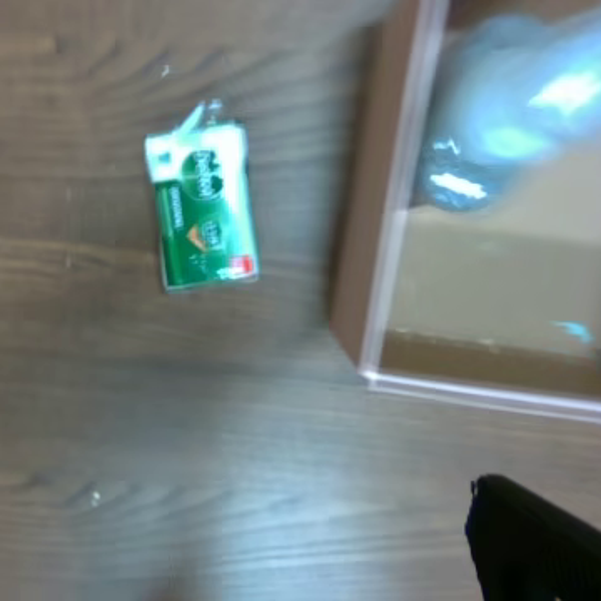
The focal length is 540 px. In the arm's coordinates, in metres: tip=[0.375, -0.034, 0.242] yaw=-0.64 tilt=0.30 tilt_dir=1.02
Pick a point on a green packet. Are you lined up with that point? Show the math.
Green packet: pixel (197, 156)
Where the gripper would land: (233, 292)
Gap right in the picture ≈ -0.022 m
Gap up in the picture ≈ 0.081 m
Picture right, in the arm's axes = (cos(yaw), sin(yaw)) = (cos(-0.64), sin(-0.64)) = (0.802, -0.597)
Picture up, in the arm's axes = (-sin(yaw), cos(yaw)) = (0.597, 0.802)
Move = gap right × picture right + gap up × picture up = -0.022 × (0.802, -0.597) + 0.081 × (0.597, 0.802) = (0.031, 0.078) m
Goal = tip + move = (0.375, -0.034) + (0.031, 0.078) = (0.406, 0.044) m
Distance to move = √(0.031² + 0.078²) = 0.084 m
Lined up (within 0.02 m)? 0.084 ≥ 0.02, so no
